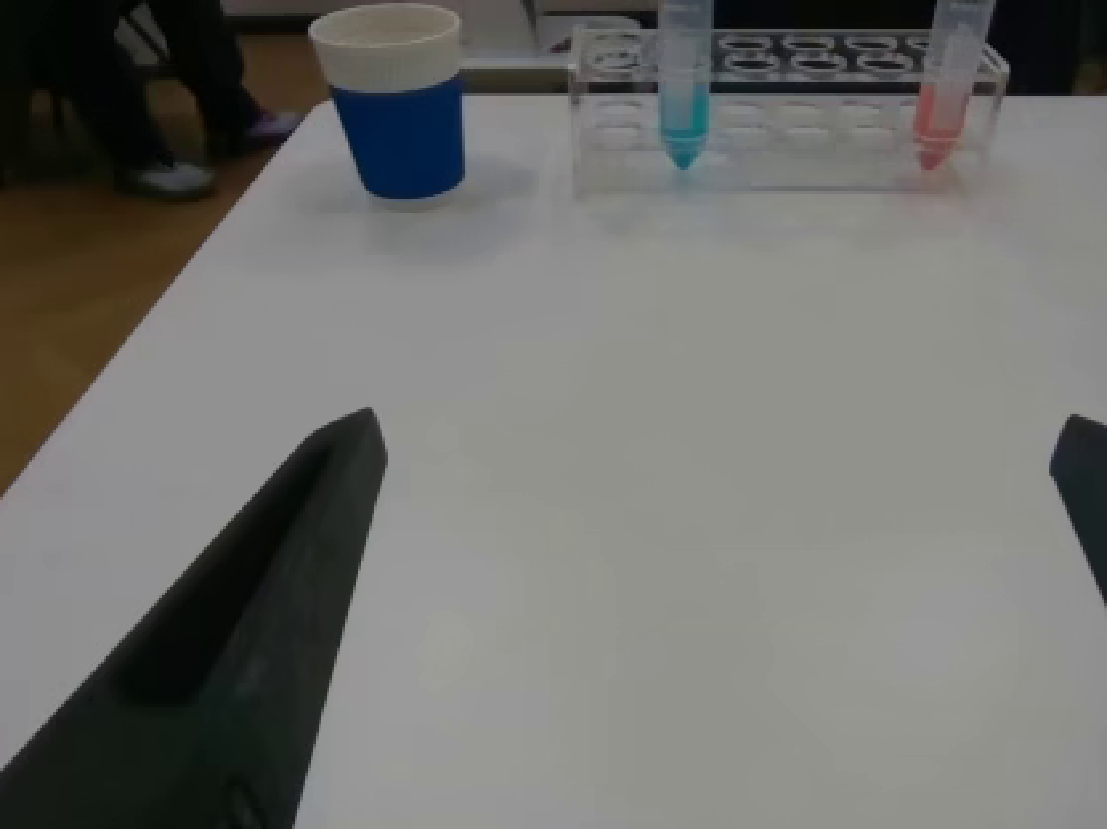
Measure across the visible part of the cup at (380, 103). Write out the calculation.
Physical span: about 6.4 cm
Edges: (334, 105), (459, 102)
Apparent span = sqrt((459 - 334)^2 + (105 - 102)^2) = 125 px
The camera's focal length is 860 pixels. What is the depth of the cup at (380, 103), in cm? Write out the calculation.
Depth = focal length * physical span / apparent span = 860 * 6.4 / 125 = 44.0 cm
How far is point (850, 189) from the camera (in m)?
0.503
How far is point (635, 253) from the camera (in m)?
0.446
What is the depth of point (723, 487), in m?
0.318
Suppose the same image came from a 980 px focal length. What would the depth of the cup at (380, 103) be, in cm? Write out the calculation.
Depth = focal length * physical span / apparent span = 980 * 6.4 / 125 = 50.2 cm
